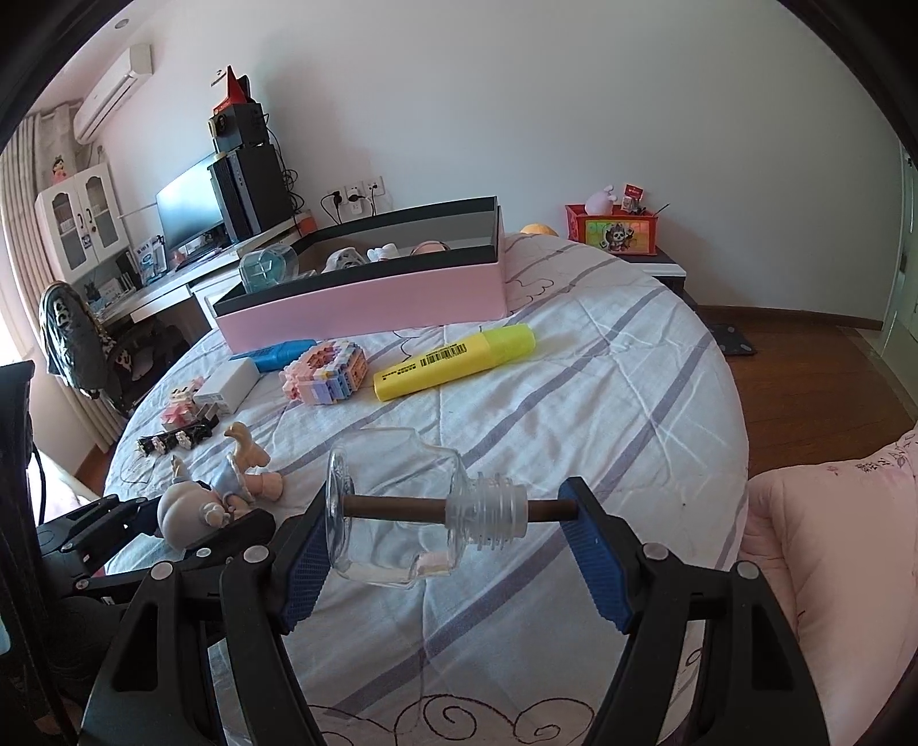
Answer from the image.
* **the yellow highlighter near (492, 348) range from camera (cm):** 20.9
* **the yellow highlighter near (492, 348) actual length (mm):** 102
